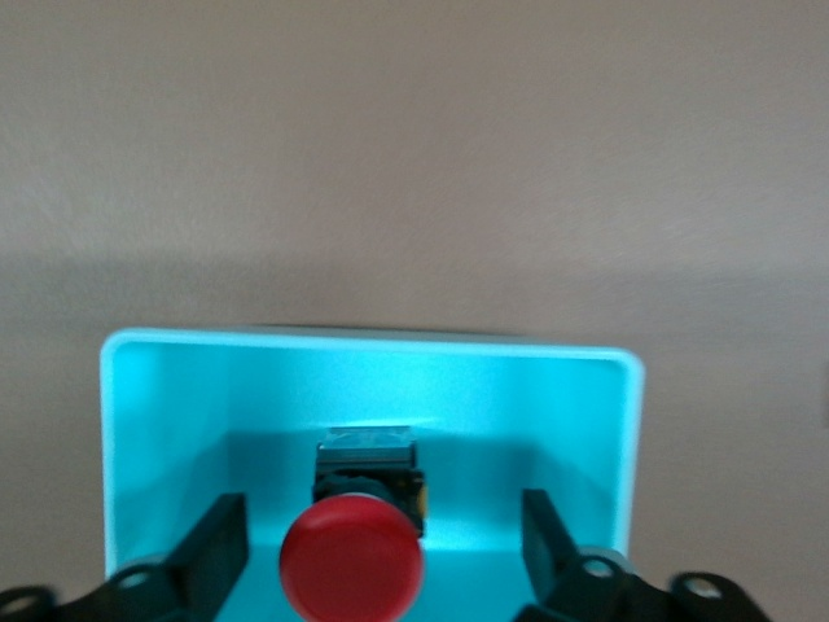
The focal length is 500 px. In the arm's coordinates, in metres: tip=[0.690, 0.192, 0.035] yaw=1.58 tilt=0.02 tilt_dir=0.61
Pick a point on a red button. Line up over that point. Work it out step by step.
Red button: at (352, 556)
Spot straight below the gripper: (387, 506)
Error right in the image ≈ -0.007 m
Error up in the image ≈ 0.006 m (measured parallel to the ground, though from here the point appears below the landing spot)
Image right, in the arm's axes = (cos(yaw), sin(yaw)) = (cos(1.58), sin(1.58)) = (-0.009, 1.000)
Image up, in the arm's axes = (-sin(yaw), cos(yaw)) = (-1.000, -0.009)
Move = error right * image right + error up * image up = -0.007 * (-0.009, 1.000) + 0.006 * (-1.000, -0.009) = (-0.006, -0.007) m
Goal = tip + move = (0.690, 0.192) + (-0.006, -0.007) = (0.684, 0.185) m
Distance to move = sqrt((-0.006)^2 + (-0.007)^2) = 0.009 m
Lined up to begin with (within 0.02 m)? 0.009 < 0.02, so yes
